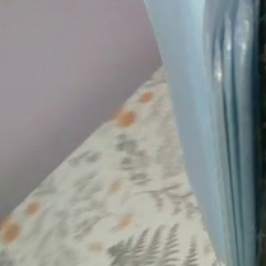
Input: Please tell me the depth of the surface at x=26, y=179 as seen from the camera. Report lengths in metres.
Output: 0.812 m.
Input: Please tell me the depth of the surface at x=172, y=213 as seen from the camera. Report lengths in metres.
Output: 0.593 m.
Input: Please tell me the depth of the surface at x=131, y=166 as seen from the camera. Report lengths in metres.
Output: 0.680 m.
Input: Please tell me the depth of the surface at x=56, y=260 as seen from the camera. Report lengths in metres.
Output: 0.661 m.
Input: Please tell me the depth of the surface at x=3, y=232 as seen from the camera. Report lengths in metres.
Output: 0.756 m.
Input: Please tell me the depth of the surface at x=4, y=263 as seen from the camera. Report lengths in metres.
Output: 0.715 m.
